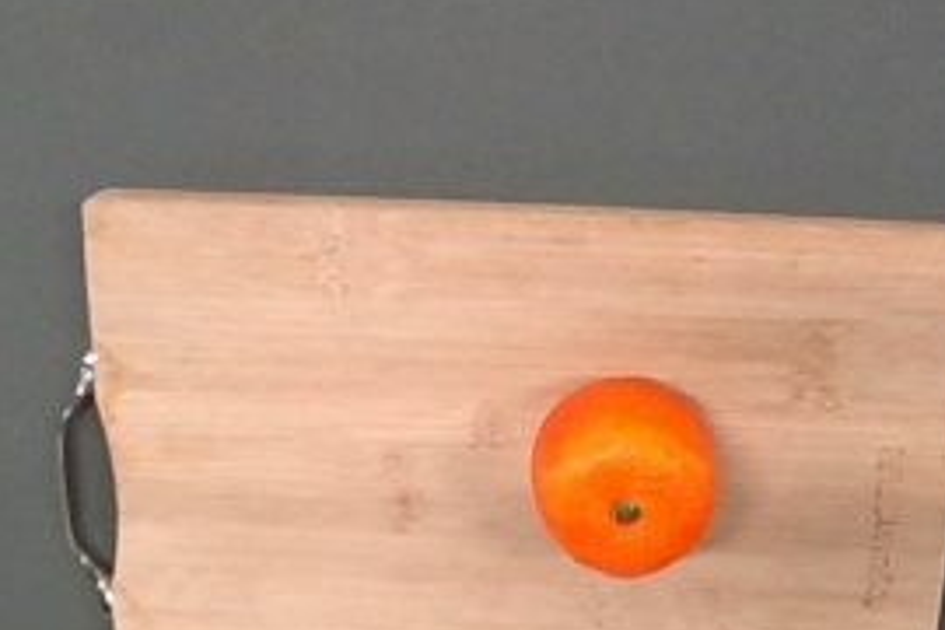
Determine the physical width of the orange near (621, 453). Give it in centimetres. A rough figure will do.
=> Just about 6 cm.
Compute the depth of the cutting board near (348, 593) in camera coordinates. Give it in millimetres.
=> The camera is 541 mm from the cutting board near (348, 593).
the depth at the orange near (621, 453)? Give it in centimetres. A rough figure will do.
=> It's roughly 46 cm from the lens.
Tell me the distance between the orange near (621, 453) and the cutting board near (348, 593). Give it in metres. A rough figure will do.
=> Estimated: 0.15 m.
